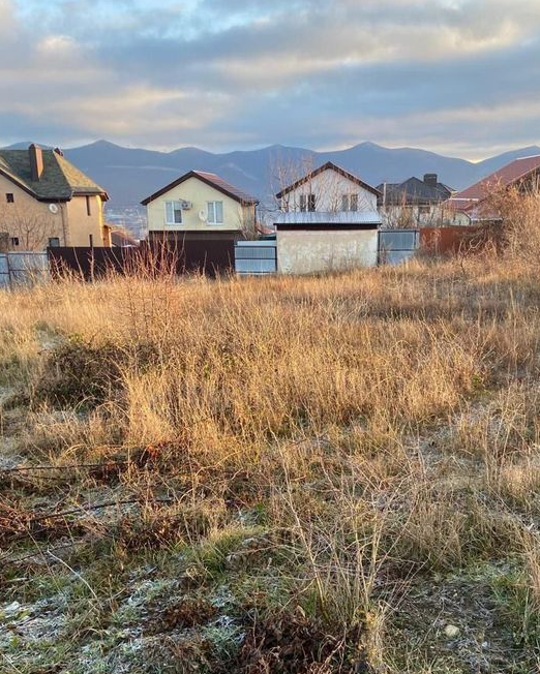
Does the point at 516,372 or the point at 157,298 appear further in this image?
the point at 157,298

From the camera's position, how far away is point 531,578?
2036 mm

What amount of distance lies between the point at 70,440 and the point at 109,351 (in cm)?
188

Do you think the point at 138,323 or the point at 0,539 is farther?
the point at 138,323

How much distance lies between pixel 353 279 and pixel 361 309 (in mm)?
4889

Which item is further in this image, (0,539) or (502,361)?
(502,361)

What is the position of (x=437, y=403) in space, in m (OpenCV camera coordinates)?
(1.41, 0.56, 4.35)

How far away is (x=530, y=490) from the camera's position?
9.52 feet

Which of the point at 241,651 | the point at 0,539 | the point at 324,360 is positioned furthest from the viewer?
the point at 324,360

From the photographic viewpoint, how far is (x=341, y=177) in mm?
36590

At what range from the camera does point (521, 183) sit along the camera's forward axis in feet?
82.0

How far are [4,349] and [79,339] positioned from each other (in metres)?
1.22

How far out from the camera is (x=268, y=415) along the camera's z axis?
4177 mm

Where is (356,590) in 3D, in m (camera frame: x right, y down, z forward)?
(0.33, 0.98, 1.94)

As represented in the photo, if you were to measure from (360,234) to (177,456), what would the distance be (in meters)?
17.6

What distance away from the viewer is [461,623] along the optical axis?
1.99 m

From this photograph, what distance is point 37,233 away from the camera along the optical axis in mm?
35377

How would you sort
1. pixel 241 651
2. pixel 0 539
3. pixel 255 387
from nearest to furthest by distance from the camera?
pixel 241 651
pixel 0 539
pixel 255 387

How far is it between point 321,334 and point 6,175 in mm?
34603

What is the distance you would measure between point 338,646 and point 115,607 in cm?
104

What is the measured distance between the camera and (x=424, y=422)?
4.12 meters

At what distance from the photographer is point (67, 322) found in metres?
7.68

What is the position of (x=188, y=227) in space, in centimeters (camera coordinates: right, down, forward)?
(-584, -780, 3924)
